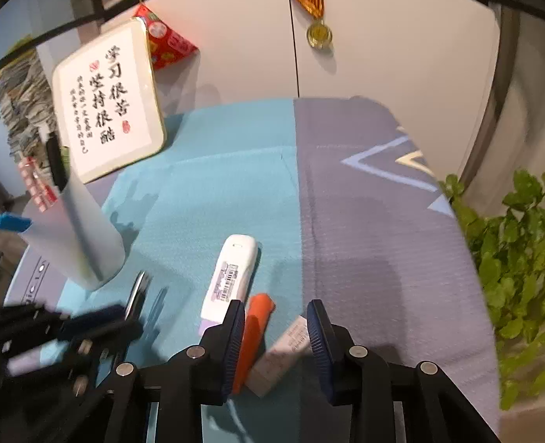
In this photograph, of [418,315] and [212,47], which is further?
[212,47]

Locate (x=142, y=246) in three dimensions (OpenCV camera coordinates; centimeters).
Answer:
(-12.4, 2.1, 20.5)

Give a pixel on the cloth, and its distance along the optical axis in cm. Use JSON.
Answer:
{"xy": [374, 219], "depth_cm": 19.3}

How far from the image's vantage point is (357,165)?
0.796 feet

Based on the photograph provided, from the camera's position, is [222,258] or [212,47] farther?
[212,47]

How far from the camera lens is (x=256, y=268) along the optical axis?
0.175m

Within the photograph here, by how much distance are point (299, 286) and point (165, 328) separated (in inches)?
4.03

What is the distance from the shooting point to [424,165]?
0.237 meters

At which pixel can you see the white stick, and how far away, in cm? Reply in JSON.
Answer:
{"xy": [234, 278], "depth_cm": 15.4}

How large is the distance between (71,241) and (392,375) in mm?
215

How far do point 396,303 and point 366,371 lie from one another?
0.325 ft

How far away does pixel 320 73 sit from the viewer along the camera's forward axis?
1.612 feet

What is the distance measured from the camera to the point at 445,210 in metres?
0.191

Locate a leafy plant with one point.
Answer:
[530, 250]

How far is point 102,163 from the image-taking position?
302 mm

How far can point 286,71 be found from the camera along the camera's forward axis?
19.71 inches

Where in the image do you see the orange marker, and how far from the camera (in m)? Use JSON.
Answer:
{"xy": [255, 329], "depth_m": 0.136}

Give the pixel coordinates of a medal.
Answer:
(318,34)

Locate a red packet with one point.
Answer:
(167, 43)

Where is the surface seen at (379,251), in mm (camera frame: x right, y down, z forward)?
(82, 22, 172)

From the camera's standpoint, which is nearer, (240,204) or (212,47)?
(240,204)

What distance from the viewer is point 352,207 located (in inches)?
8.05

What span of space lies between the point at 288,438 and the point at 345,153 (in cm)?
26.9
